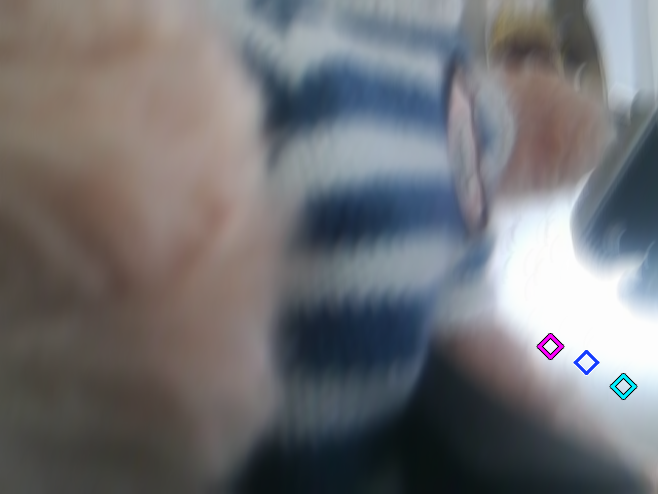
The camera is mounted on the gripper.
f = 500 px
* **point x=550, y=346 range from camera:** 40 cm
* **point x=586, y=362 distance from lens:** 43 cm
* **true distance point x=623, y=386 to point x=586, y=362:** 7 cm
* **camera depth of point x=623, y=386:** 47 cm
